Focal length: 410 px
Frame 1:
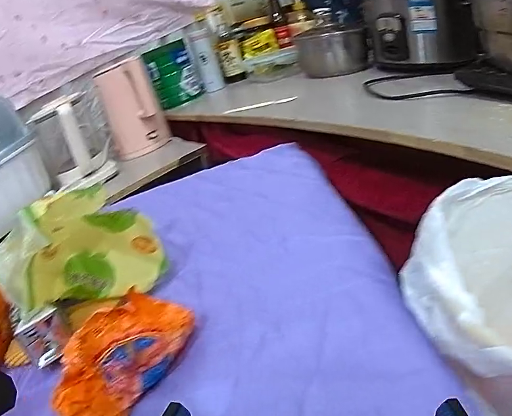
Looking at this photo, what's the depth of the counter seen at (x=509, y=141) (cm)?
41.6
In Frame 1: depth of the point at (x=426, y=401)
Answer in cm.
21.1
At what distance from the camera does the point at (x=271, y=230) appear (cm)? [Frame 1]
42.9
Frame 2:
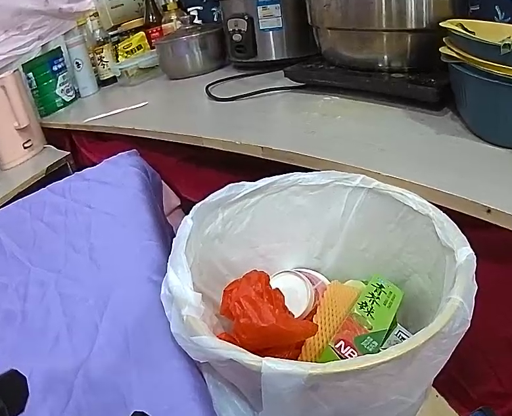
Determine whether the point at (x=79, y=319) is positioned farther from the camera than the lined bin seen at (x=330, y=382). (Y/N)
Y
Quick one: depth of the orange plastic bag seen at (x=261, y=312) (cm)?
28.8
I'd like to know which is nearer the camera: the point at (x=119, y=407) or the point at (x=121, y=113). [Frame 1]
point at (x=119, y=407)
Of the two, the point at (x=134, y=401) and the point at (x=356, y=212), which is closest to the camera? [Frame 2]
point at (x=134, y=401)
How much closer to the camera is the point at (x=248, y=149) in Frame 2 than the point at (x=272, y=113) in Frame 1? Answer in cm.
21.1
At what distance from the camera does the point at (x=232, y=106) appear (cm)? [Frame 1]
88.9
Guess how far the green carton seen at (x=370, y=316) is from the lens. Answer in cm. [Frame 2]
34.0
